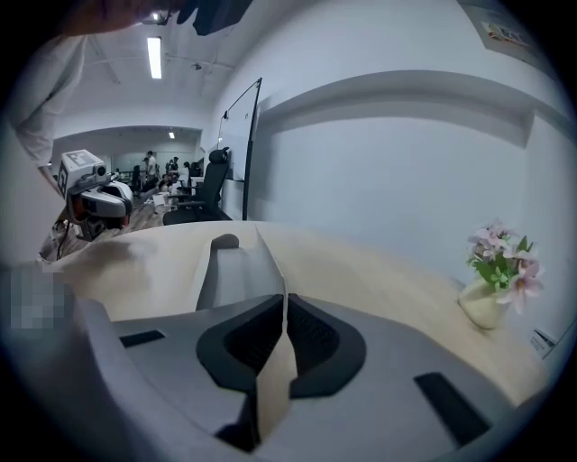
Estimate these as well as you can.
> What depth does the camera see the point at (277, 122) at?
Approximately 43.1in.
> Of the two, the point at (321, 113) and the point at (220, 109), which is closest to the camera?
The point at (321, 113).
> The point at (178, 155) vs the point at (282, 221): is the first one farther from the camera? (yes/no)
Yes.
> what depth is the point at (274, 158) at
Approximately 47.1in.
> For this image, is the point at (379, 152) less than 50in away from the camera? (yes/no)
Yes.
